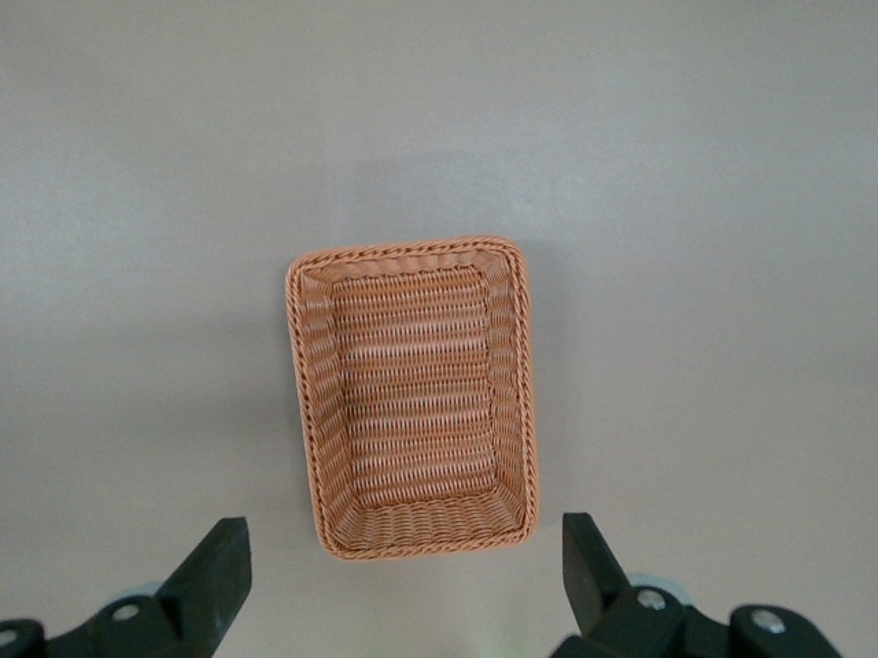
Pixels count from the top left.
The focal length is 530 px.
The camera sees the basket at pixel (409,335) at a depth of 599 millimetres.
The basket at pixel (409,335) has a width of 241 millimetres.
